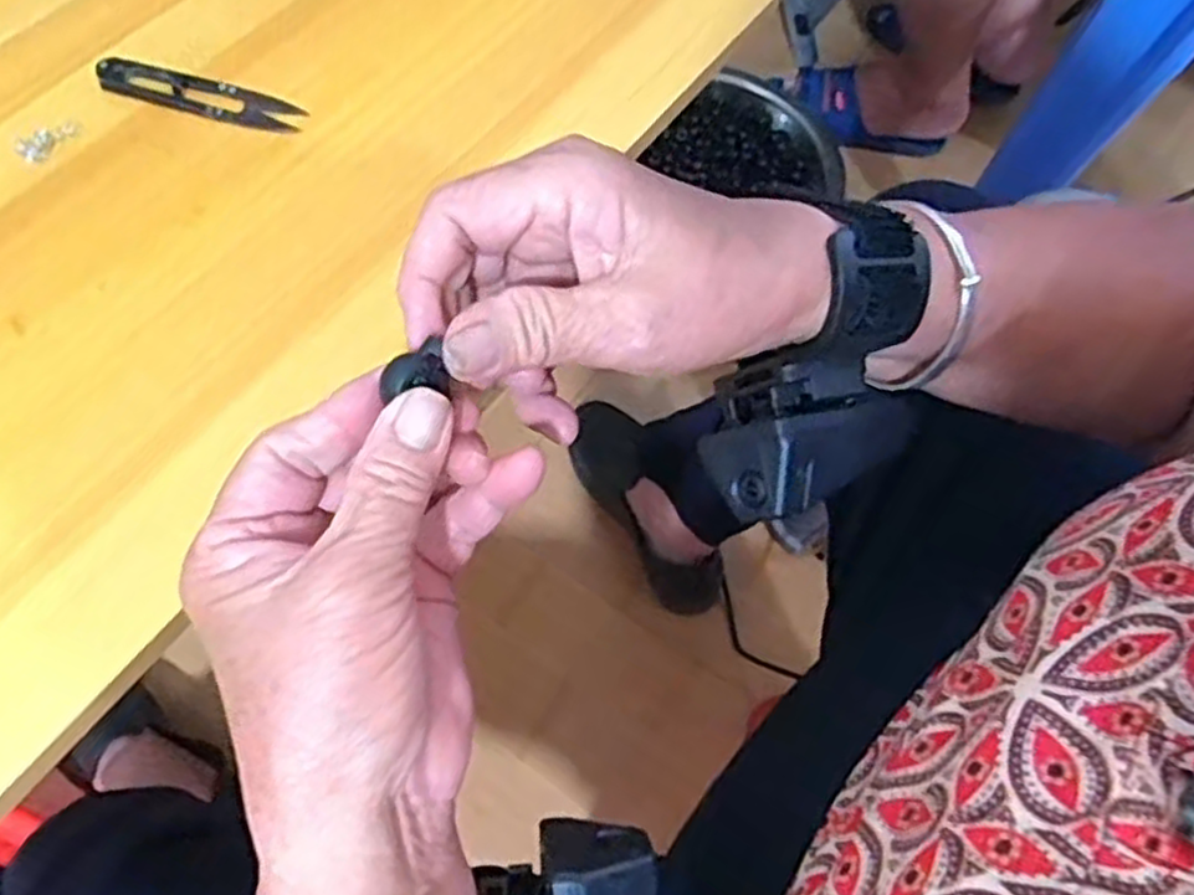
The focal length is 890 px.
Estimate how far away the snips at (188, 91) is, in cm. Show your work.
Edges: (95, 71), (299, 122)
Physical size ~ 10.3 cm
Size in the image = sqrt((299 - 95)**2 + (122 - 71)**2) = 210 px
Distance = focal length * physical size / size in the image = 890 * 10.3 / 210 = 43.7 cm
